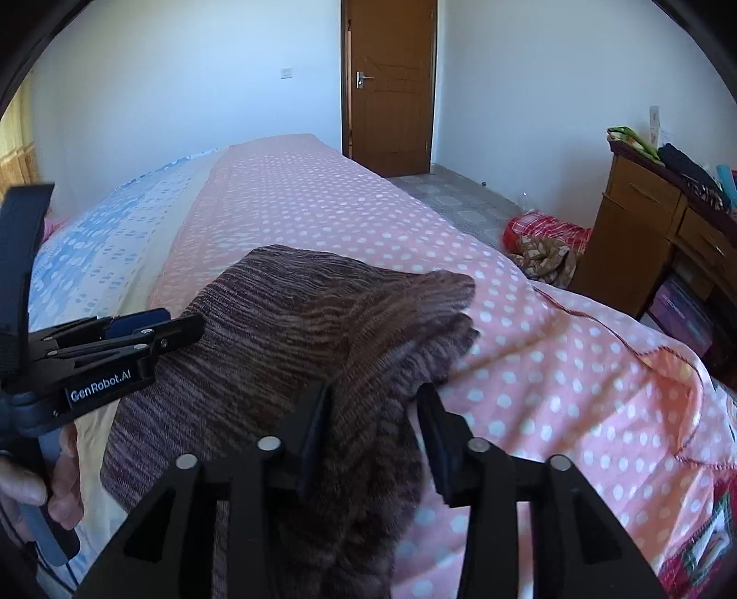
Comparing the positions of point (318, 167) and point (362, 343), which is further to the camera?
point (318, 167)

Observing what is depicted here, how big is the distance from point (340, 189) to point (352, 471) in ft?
1.49

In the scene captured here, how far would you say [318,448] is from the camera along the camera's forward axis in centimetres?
8.8

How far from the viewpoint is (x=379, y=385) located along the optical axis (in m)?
0.12

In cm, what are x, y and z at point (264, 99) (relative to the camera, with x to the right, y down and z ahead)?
(-81.4, -165.2, 155.6)

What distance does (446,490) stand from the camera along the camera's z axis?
0.216ft

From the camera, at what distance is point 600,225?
29.17 inches

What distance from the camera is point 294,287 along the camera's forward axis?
187 millimetres

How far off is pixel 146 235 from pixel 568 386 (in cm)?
62.0

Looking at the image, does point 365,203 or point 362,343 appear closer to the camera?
point 362,343

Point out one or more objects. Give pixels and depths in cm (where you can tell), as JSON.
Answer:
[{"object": "brown door", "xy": [389, 83], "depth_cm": 174.3}, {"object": "wooden desk", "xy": [654, 231]}]

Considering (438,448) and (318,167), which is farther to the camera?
(318,167)

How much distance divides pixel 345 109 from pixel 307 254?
227.6 centimetres

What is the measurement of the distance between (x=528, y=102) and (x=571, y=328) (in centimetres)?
198.2

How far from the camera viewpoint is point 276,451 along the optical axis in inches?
2.78

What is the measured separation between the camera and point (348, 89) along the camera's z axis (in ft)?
5.52

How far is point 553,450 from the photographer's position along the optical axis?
12.5cm

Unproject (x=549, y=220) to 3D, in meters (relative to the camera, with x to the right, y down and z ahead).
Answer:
(0.995, -0.548, 1.298)
